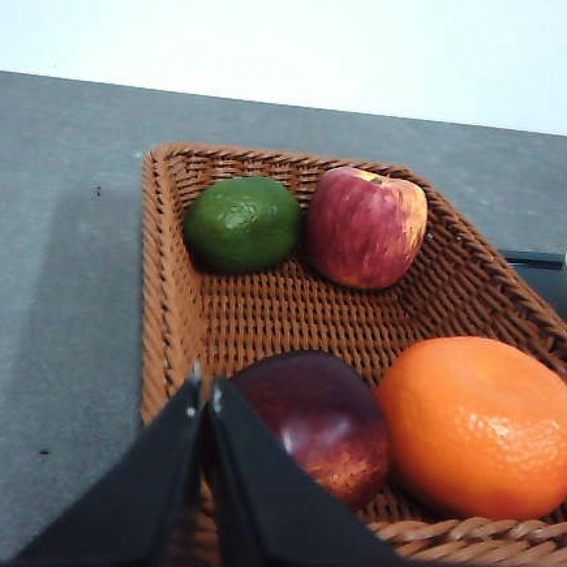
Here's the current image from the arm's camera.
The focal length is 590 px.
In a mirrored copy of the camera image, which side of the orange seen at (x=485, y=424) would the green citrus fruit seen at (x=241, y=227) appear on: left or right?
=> right
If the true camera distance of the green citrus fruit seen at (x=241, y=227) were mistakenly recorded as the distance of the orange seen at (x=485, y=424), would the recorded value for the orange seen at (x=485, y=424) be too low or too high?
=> too high
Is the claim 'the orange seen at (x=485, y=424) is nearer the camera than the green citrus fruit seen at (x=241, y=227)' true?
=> yes
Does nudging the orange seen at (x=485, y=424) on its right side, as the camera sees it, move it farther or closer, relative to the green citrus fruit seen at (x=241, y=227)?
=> closer
